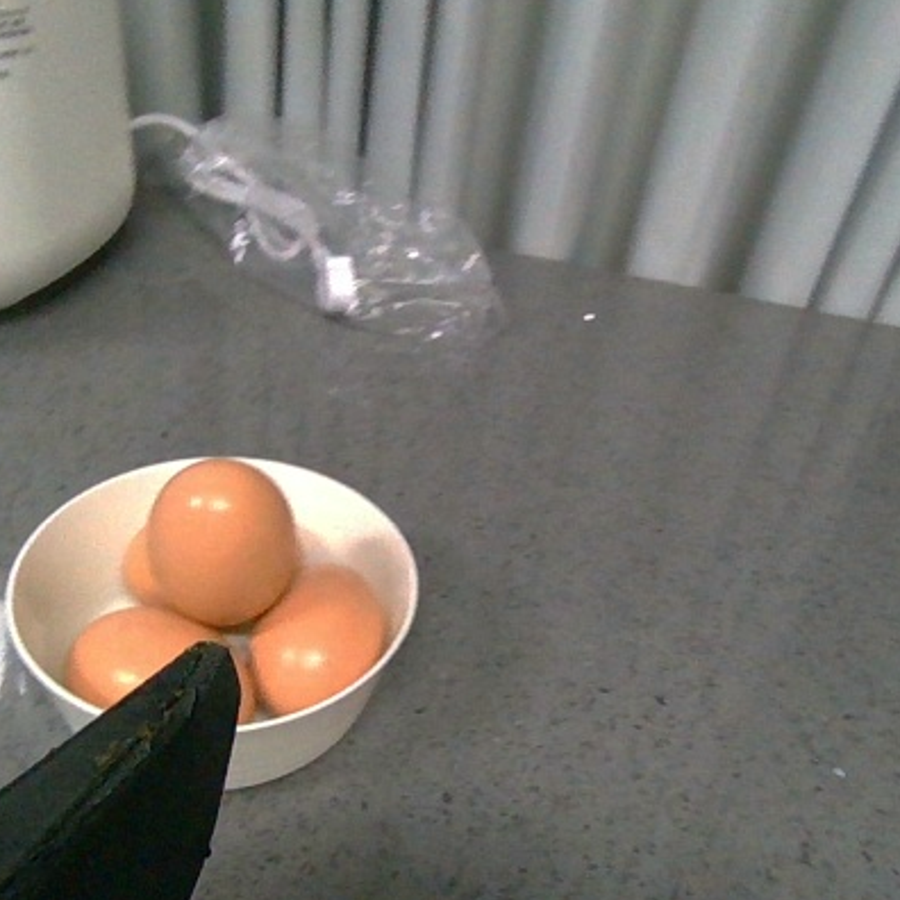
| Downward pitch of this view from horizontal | 34° |
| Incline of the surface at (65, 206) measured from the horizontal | 87° |
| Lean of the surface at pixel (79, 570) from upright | 22° |
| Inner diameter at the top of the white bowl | 11.0 cm |
